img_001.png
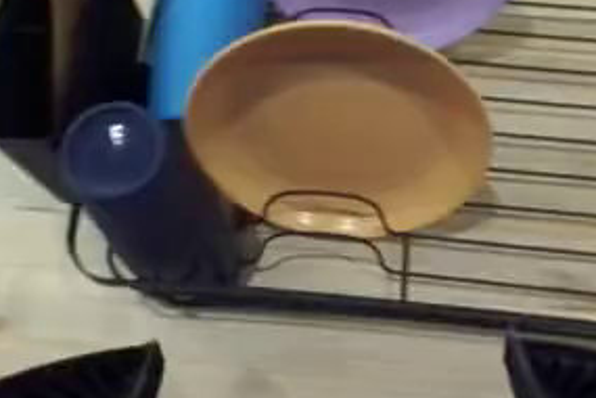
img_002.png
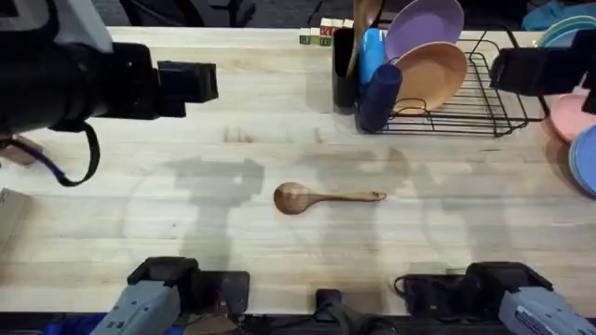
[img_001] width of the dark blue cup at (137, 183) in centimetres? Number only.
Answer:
6
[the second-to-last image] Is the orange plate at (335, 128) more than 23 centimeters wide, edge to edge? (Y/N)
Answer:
N
